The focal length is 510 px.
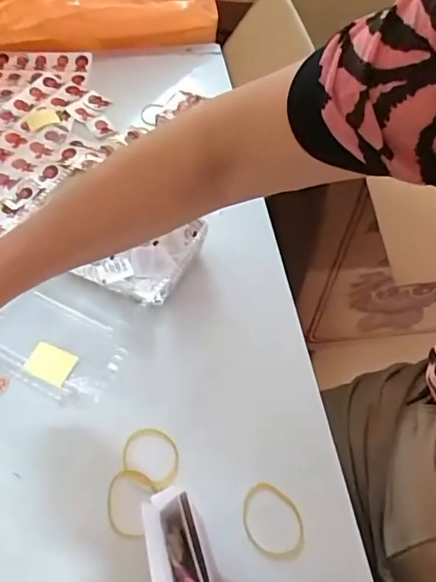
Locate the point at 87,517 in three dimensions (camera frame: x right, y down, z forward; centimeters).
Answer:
(-9.7, 16.6, 38.9)

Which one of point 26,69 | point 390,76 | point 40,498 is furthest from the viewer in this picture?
point 26,69

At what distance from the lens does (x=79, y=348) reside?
1.489ft

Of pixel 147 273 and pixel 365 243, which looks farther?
pixel 365 243

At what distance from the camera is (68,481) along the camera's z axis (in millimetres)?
400

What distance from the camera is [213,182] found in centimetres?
33.5

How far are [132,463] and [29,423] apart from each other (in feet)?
0.30

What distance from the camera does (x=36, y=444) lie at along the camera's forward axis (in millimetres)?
409

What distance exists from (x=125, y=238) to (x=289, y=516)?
23.2cm

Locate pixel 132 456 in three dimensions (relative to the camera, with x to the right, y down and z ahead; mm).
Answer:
(-67, 126, 402)

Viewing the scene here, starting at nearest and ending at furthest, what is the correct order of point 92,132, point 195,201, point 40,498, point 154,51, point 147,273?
point 195,201 → point 40,498 → point 147,273 → point 92,132 → point 154,51

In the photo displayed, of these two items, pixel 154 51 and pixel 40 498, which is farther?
pixel 154 51

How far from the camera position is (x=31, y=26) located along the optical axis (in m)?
0.61

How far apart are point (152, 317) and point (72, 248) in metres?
0.14

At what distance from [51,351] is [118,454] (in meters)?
0.11

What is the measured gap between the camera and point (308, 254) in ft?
2.30

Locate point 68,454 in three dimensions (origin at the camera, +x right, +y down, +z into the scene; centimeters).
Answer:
(-11.8, 12.7, 40.7)

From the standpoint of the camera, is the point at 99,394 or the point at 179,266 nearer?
the point at 99,394

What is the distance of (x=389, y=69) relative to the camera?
23.7 cm

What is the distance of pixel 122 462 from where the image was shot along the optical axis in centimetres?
40.0

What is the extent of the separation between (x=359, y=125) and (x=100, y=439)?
30.3 cm

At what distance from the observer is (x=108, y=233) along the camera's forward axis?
351 mm

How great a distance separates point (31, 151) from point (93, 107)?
12.0 cm
